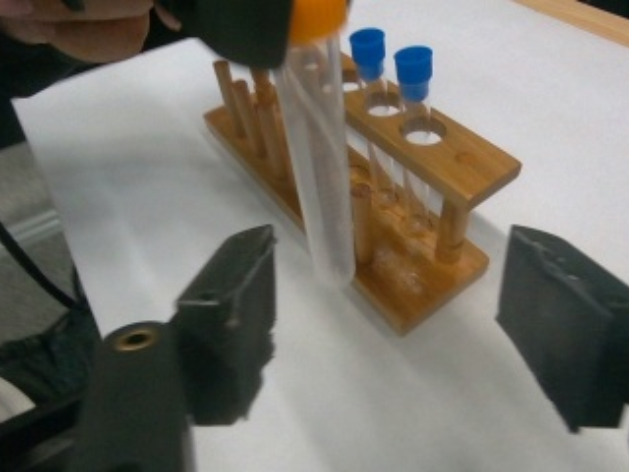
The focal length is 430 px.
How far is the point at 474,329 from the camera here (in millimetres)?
225

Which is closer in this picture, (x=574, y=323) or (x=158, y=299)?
(x=574, y=323)

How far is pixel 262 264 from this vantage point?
0.085m

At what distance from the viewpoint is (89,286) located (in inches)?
10.73

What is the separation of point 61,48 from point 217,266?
0.438 feet

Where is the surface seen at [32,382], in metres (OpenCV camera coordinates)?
(-0.176, 0.092, 0.280)

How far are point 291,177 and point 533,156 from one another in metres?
0.179

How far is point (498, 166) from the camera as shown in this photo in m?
0.181

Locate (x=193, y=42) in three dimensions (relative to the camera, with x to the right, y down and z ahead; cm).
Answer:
(-12.8, -20.6, 46.4)

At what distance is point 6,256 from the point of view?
1168 millimetres

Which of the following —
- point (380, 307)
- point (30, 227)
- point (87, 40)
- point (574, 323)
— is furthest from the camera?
point (30, 227)

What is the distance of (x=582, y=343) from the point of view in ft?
0.231

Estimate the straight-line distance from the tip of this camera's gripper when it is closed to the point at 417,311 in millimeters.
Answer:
119

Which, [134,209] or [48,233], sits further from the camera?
[48,233]

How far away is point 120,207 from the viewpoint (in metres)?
0.315

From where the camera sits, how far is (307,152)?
11.5cm

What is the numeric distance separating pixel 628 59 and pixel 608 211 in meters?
0.206

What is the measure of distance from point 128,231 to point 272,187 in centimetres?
10.2

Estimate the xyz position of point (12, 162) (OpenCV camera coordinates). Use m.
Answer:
(-0.925, -0.227, 1.383)

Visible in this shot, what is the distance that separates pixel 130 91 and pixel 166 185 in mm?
147

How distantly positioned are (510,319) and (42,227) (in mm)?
1341

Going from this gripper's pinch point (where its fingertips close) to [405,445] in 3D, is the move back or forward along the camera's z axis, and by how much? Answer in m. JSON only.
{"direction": "forward", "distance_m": 0.082}

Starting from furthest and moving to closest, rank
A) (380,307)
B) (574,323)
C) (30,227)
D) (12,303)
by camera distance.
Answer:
1. (30,227)
2. (12,303)
3. (380,307)
4. (574,323)

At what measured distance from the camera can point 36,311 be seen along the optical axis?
1043 millimetres

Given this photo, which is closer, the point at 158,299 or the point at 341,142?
the point at 341,142

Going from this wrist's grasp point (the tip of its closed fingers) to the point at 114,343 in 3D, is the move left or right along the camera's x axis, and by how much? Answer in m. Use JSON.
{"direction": "left", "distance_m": 0.048}

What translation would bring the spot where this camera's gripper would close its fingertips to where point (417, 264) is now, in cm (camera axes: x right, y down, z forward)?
(4.1, 1.0, 12.6)
